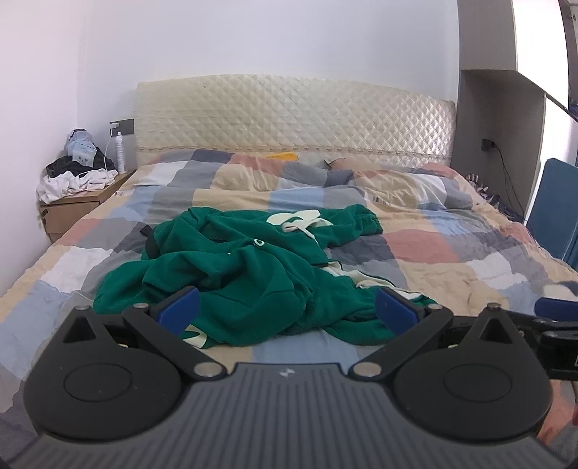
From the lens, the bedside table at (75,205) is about 38.1 in away.
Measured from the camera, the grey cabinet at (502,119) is 50.3 in away.
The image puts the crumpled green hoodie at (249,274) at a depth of 17.6 in.
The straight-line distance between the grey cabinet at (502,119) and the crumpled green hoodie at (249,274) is 74.6 in.
